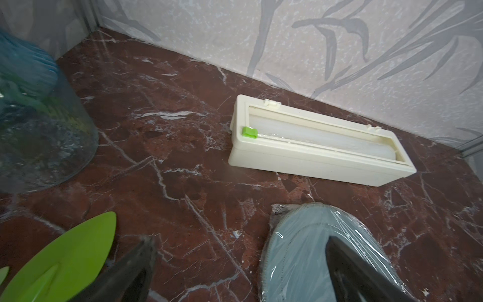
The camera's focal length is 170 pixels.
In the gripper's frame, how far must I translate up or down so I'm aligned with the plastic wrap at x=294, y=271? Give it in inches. Move the gripper 5.9 inches down.
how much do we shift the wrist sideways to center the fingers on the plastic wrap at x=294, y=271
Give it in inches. Probably 2.8 inches right.
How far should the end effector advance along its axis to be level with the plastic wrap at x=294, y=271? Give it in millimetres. I'd say 71 millimetres.
